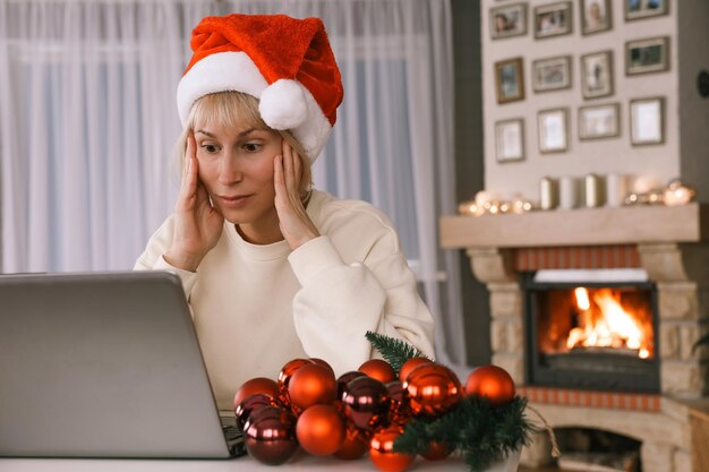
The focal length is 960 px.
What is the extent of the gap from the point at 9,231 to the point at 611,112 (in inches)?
120

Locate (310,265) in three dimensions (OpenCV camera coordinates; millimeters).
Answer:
(-63, 43, 1384)

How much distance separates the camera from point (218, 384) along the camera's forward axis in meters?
1.50

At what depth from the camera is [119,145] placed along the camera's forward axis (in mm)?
4992

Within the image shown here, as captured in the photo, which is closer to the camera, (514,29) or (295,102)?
(295,102)

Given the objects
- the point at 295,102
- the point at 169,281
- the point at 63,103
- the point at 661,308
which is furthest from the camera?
the point at 63,103

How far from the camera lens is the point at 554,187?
169 inches

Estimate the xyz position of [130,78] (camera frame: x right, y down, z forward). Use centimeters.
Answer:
(-117, -82, 500)

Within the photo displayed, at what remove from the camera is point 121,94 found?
502 centimetres

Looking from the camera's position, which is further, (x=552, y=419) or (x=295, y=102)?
(x=552, y=419)

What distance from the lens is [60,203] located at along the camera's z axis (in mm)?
5016

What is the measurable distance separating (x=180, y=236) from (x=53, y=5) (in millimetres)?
3882

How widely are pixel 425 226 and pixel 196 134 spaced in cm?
360

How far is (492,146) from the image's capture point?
4.60m

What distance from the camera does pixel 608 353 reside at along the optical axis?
13.6ft

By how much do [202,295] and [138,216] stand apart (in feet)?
11.6

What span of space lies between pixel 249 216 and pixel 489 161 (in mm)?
3233

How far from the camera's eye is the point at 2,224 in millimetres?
4965

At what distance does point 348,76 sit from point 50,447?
4.32 m

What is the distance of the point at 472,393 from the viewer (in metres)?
0.82

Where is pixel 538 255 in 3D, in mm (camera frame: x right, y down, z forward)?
(829, 87, 4312)

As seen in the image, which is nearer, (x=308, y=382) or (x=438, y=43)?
(x=308, y=382)

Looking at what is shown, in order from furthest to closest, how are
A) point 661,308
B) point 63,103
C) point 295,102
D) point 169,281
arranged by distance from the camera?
point 63,103
point 661,308
point 295,102
point 169,281
